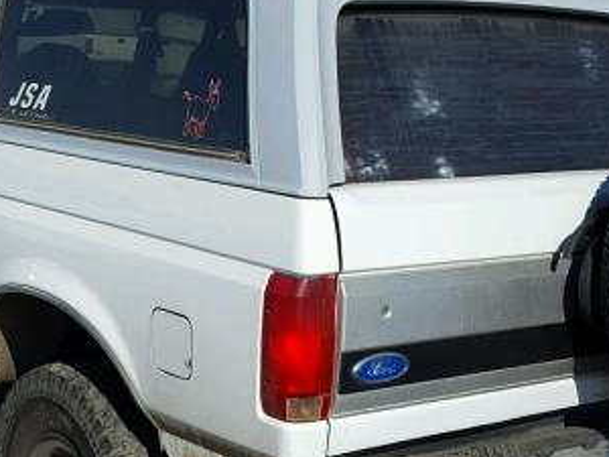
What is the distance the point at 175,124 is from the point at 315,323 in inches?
31.9

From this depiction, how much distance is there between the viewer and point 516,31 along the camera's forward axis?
12.0ft

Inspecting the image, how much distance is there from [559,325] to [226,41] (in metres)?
1.18

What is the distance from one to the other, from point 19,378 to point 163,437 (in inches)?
31.8

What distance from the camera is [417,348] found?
3.13 m

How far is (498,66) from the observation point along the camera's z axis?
3.59 metres

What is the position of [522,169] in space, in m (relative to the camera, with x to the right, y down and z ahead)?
(0.60, -0.16, 3.53)

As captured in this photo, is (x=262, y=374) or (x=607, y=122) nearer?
(x=262, y=374)

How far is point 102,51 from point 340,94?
3.20 ft

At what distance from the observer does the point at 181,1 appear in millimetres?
3529

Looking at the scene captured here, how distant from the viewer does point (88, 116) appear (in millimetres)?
3758

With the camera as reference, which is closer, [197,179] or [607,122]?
[197,179]

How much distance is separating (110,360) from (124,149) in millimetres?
597

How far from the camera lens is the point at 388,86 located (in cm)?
330

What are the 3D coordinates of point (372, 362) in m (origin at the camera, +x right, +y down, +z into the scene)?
(0.16, 0.32, 3.04)

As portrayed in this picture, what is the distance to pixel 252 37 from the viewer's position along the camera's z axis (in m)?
3.19

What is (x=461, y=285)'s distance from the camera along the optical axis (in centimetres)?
319

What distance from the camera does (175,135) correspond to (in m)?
3.41

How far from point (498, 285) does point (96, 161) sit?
3.84 ft

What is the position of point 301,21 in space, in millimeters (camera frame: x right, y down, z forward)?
(-8, -507, 3100)
